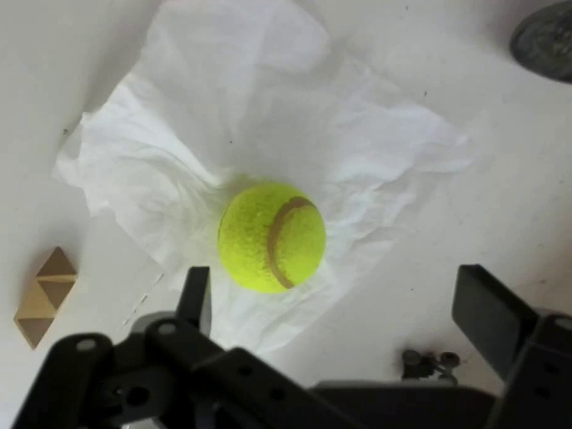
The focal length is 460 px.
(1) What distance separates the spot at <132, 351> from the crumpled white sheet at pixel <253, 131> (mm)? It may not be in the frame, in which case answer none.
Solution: 186
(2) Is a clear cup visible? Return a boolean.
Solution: False
